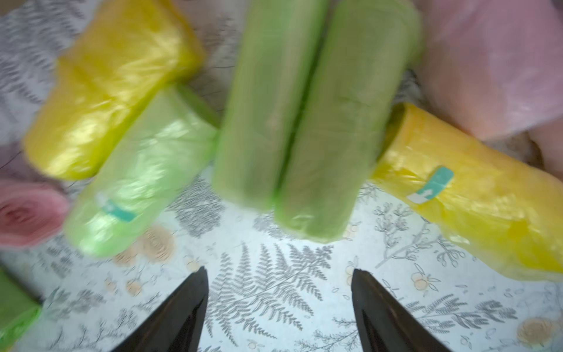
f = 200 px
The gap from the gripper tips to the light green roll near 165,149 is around 11.1 cm.
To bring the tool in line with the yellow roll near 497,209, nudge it right.
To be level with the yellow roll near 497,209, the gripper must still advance 3.8 cm.
